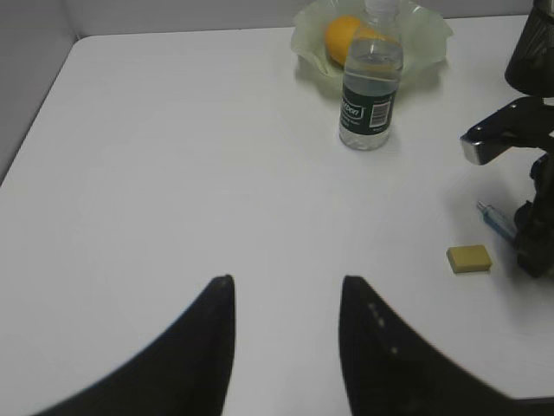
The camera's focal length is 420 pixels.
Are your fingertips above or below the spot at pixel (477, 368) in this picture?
In the picture, the fingertips are above the spot at pixel (477, 368).
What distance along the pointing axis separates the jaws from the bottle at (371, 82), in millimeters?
342 mm from the fingertips.
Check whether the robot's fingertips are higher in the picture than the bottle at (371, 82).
No.
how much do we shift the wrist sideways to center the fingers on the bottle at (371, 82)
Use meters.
It's 0.090 m right.
